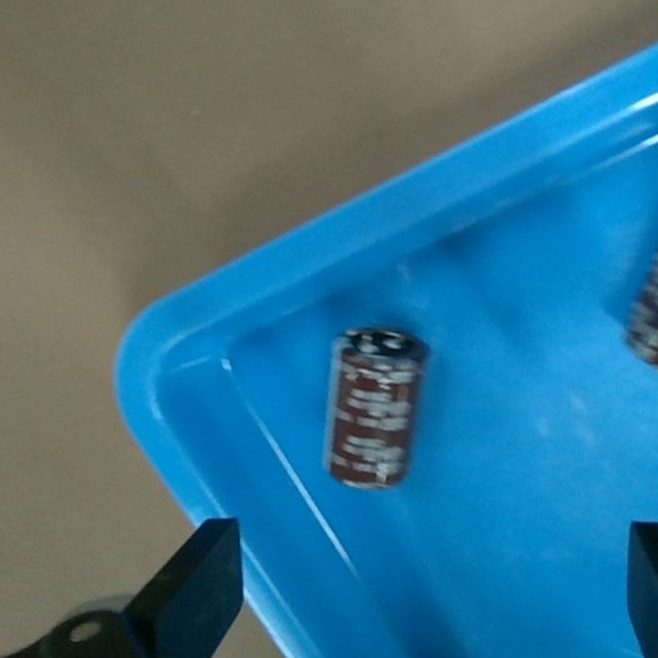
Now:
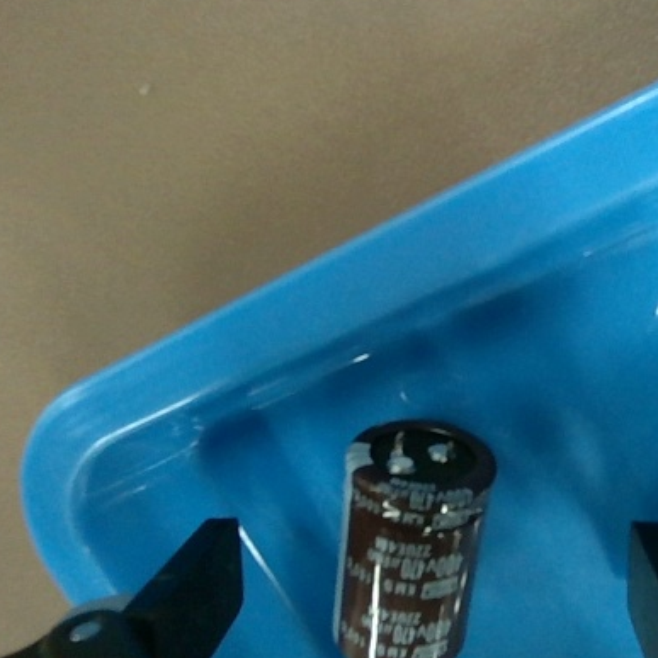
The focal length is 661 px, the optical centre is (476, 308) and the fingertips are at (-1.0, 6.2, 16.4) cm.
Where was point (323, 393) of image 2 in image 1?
[316, 312]
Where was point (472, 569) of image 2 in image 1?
[416, 415]
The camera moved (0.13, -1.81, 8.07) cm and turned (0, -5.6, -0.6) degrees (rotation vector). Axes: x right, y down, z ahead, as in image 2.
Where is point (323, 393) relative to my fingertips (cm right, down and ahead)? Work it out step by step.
Same point in image 1: (316, 312)
Lens distortion: small
Corrected for the turn = (316, 312) rotated by (0, 5.6, 0.6) degrees = (383, 311)
Parallax in y = 311 - 393 = -82 px
Pixels from centre = 311 - 308 = 3 px
Depth = (focal length * move down - pixels from centre * move ahead) / parallax = (661 * (-1.81) - 3 * 8.07) / (-82) = (-1196.41 - 24.21) / (-82) = -1220.62 / (-82) = 14.9 cm
Right of the camera = (x - centre x) * depth / focal length = (323 - 476) * 14.9 / 661 = -3.4 cm
Down from the camera = (y - centre y) * depth / focal length = (393 - 308) * 14.9 / 661 = 1.9 cm
From the fingertips = (right, down, depth) - fingertips = (-3.4, 1.9, 14.9) - (-1.0, 6.2, 16.4) = (-2.4, -4.3, -1.5) cm
Between the fingers? no
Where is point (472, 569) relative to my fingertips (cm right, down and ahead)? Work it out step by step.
Same point in image 1: (416, 415)
Lens distortion: small
Corrected for the turn = (416, 415) rotated by (0, 5.6, 0.6) degrees = (480, 414)
Parallax in y = 414 - 569 = -155 px
Pixels from centre = 414 - 308 = 106 px
Depth = (focal length * move down - pixels from centre * move ahead) / parallax = (661 * (-1.81) - 106 * 8.07) / (-155) = (-1196.41 - 855.42) / (-155) = -2051.83 / (-155) = 13.2 cm
Right of the camera = (x - centre x) * depth / focal length = (472 - 476) * 13.2 / 661 = -0.1 cm
Down from the camera = (y - centre y) * depth / focal length = (569 - 308) * 13.2 / 661 = 5.2 cm
From the fingertips = (right, down, depth) - fingertips = (-0.1, 5.2, 13.2) - (-1.0, 6.2, 16.4) = (0.9, -1.0, -3.2) cm
Between the fingers? maybe
